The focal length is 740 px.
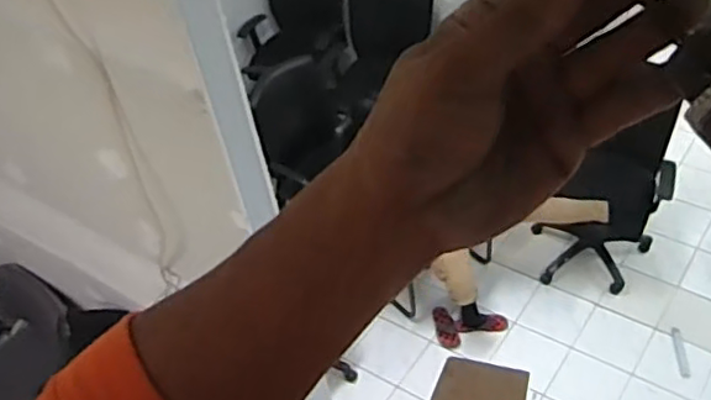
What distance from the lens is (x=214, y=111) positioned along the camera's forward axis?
1.509 m

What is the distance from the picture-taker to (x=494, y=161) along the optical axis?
0.294 meters

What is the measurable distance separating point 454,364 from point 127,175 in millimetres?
1466

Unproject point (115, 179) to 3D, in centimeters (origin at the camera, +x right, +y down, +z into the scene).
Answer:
(-62.2, -4.9, 198.3)

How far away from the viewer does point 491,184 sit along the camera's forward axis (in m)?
0.297

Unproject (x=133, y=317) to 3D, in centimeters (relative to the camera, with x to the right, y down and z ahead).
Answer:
(-10.6, 5.7, 35.9)

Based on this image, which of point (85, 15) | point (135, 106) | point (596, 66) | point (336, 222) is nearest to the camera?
point (596, 66)

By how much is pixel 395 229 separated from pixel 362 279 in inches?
1.20

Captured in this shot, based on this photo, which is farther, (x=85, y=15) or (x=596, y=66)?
(x=85, y=15)

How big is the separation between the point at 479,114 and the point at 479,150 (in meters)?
0.014

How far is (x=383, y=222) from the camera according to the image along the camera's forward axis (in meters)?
0.306

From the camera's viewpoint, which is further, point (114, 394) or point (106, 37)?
point (106, 37)

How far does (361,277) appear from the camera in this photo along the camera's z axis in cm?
32.0

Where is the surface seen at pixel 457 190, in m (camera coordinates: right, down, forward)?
(0.041, -0.003, 0.296)

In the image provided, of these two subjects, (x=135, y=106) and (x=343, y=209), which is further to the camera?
(x=135, y=106)

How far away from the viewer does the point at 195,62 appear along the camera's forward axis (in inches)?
56.73

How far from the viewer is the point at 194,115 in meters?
1.542

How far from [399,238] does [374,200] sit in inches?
0.81

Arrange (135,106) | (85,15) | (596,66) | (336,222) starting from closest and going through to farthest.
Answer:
(596,66)
(336,222)
(85,15)
(135,106)

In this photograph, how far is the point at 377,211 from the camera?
304 millimetres

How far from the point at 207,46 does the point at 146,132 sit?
0.373 metres

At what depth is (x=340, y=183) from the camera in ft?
1.011

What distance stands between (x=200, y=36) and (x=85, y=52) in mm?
317
